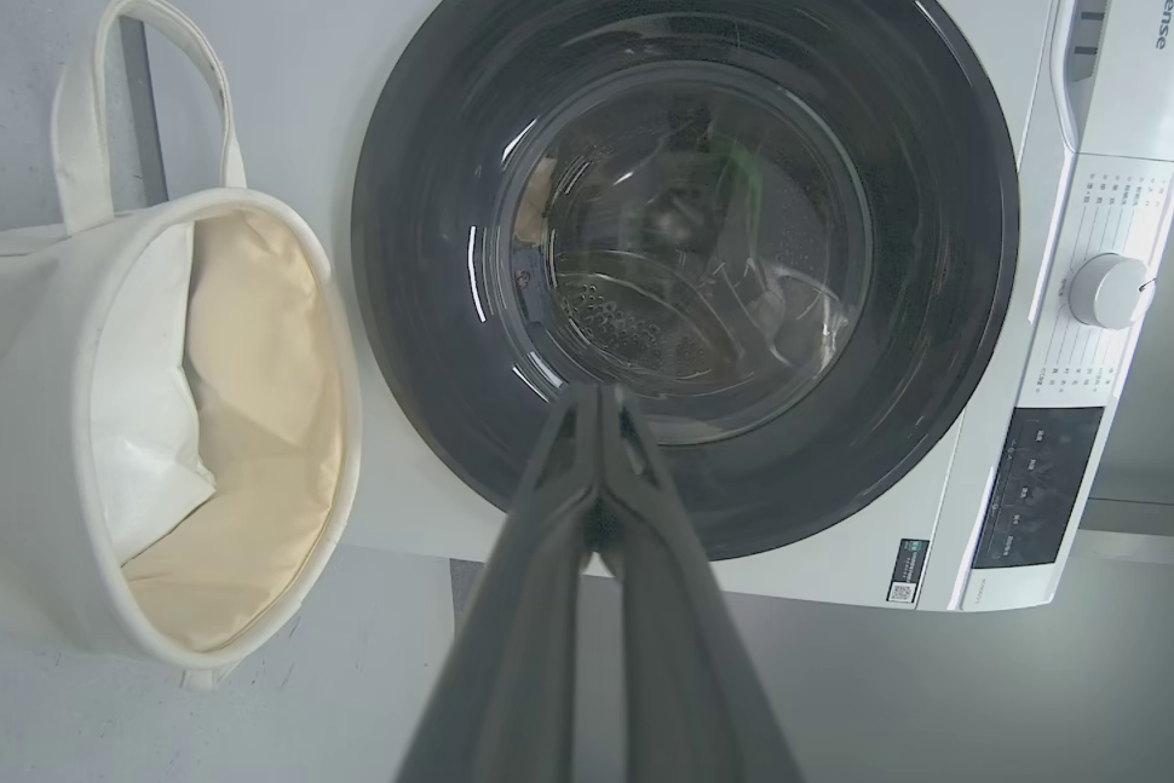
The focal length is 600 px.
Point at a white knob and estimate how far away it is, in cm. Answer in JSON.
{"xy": [1115, 286], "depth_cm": 39.7}
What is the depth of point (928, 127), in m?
0.368
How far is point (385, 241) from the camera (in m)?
0.445
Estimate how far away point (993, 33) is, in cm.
37.1
